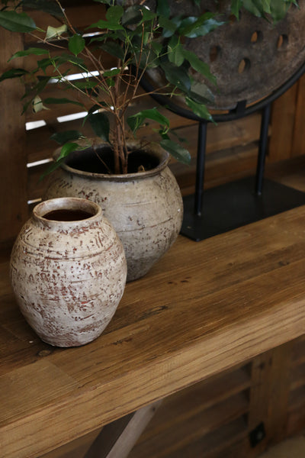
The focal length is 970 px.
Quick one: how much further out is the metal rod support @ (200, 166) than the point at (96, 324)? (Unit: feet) 1.5 feet
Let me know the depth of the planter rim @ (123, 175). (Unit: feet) 5.7 feet
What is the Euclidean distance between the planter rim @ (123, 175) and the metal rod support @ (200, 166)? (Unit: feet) 1.3 feet
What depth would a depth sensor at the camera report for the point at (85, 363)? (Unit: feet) 5.4 feet
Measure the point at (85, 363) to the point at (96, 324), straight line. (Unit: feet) 0.2 feet
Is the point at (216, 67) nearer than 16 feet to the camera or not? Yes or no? Yes
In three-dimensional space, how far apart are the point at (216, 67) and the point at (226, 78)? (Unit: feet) 0.1 feet
